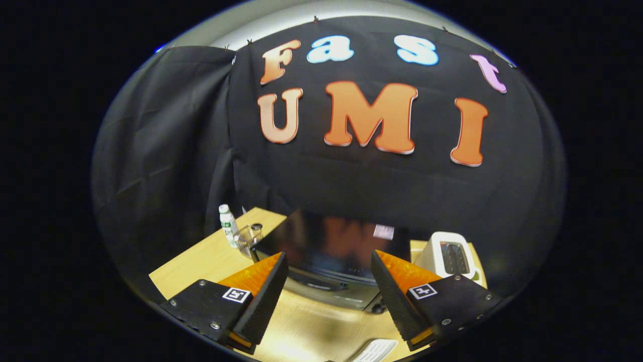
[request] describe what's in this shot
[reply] A fisheye view of a two-fingered gripper with orange inner faces and square markers over a light wood table holding a glossy black appliance, a white toaster-like appliance and a small white bottle, with "Fast UMI" letters on a black curtain behind.
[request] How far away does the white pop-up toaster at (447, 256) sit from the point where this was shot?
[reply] 27.3 cm
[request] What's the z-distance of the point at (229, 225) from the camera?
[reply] 44.0 cm
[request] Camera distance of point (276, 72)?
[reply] 62.0 cm
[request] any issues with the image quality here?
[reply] It has strong fisheye distortion with black corners, and the dark areas show little detail.
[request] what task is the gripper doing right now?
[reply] Not clear from this frame; the gripper is open with nothing held, facing a tabletop with appliances on it.
